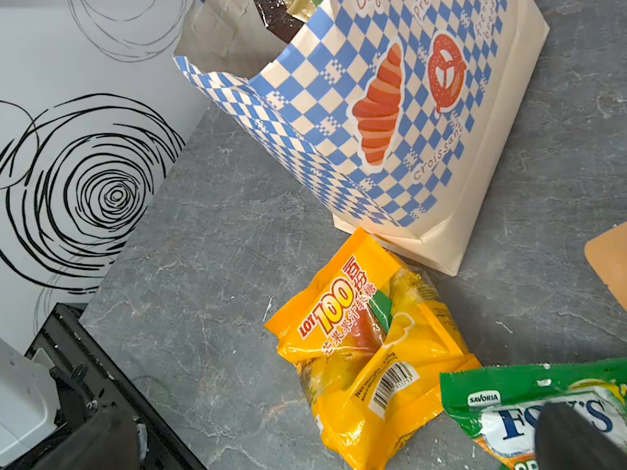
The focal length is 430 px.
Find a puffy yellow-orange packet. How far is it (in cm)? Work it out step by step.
Position in the image: (393, 318)
Edge pixels: (313, 412), (433, 288)
Size in the image = √((433 − 313)² + (412 − 288)²) = 173 px
Real size ≈ 13.7 cm
Distance = focal length × real size ÷ size in the image = 430 × 13.7 ÷ 173 = 34.1 cm
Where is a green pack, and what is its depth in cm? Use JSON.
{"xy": [494, 400], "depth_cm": 30.5}
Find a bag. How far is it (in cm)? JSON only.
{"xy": [379, 109], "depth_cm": 27.4}
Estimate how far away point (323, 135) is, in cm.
27.1
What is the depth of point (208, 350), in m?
0.51
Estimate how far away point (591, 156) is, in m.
0.40
